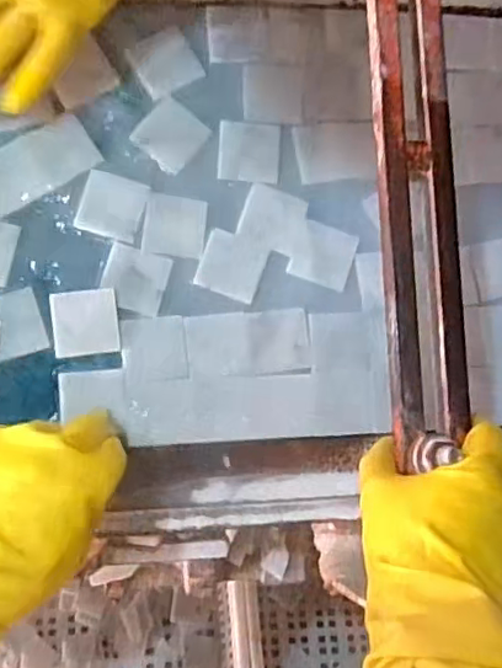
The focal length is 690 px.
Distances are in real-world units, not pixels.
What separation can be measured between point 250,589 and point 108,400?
0.545m

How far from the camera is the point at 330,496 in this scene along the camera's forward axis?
541mm

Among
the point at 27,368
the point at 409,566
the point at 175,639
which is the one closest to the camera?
the point at 409,566

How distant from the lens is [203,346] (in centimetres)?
54.7

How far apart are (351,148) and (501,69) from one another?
0.482 ft

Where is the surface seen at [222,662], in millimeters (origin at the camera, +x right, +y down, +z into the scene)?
(-45, 512, 1053)

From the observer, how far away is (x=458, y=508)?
0.391 meters

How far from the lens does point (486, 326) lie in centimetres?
57.7

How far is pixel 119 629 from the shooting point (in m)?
1.053

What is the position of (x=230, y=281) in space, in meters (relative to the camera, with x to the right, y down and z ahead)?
(-0.016, -0.042, 0.555)

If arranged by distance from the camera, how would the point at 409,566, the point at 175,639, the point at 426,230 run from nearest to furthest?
the point at 409,566 → the point at 426,230 → the point at 175,639

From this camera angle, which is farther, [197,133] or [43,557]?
[197,133]

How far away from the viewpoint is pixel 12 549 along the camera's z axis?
397 millimetres

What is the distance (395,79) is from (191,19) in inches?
8.07

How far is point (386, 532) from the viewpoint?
0.391 meters

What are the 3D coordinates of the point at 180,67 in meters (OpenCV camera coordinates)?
(-0.057, -0.215, 0.572)

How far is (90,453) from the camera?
1.450ft

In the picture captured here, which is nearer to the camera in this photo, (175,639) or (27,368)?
(27,368)

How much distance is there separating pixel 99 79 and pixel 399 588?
44.1 cm

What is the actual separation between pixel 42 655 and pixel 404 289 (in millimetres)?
873

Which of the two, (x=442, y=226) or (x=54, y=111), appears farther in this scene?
(x=54, y=111)

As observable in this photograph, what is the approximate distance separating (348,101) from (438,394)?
271 millimetres

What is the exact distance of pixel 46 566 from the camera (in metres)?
0.404
